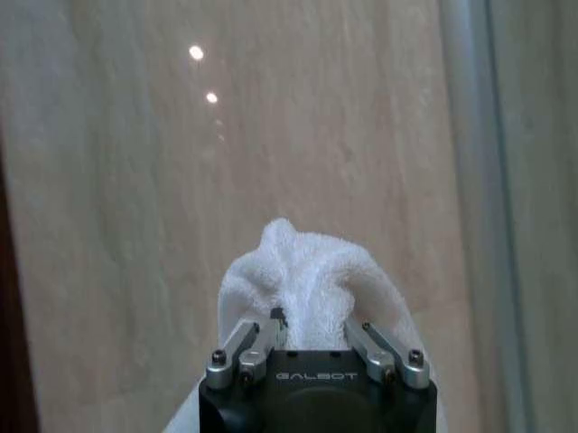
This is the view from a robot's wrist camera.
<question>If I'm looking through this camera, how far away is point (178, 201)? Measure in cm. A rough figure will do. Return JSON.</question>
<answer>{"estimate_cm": 39}</answer>
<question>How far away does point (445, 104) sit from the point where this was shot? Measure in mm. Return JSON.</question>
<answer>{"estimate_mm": 438}</answer>
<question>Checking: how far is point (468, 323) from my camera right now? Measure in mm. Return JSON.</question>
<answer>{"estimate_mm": 444}</answer>
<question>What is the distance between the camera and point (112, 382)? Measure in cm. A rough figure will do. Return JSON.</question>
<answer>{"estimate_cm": 39}</answer>
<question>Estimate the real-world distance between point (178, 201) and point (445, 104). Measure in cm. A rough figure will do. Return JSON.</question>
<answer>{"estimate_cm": 40}</answer>
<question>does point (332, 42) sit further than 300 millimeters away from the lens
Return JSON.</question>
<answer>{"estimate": true}</answer>
